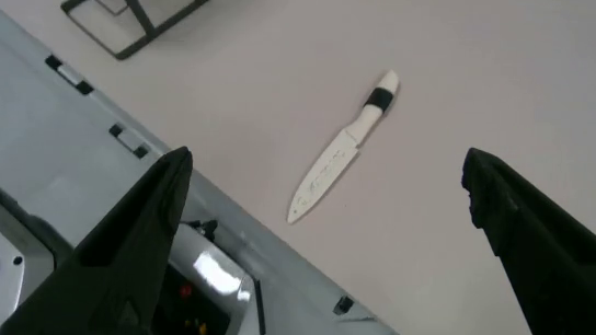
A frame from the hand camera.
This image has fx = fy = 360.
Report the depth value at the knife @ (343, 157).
Depth: 13 inches.
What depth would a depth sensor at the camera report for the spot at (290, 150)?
Around 13 inches.
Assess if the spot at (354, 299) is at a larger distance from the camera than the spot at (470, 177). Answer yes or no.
yes
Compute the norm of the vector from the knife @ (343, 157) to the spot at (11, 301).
Just about 12 inches.
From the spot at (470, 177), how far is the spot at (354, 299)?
approx 8 inches
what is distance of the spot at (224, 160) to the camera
Close to 13 inches.
